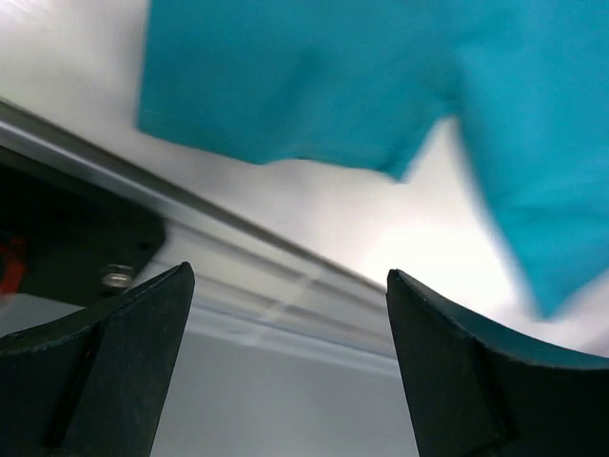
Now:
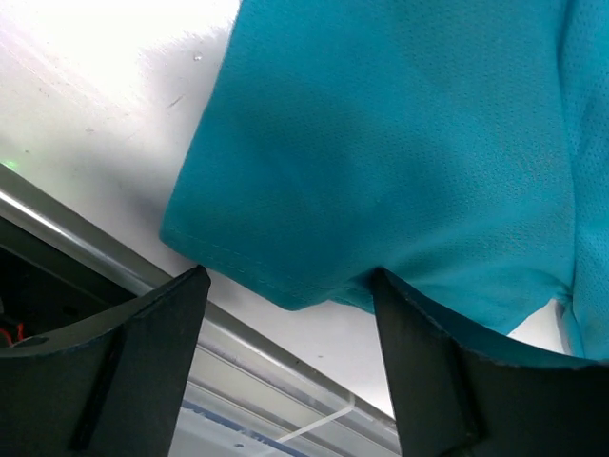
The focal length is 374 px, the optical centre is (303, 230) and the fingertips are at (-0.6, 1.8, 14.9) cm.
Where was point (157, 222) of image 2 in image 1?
[131, 111]
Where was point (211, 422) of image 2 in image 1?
[204, 312]
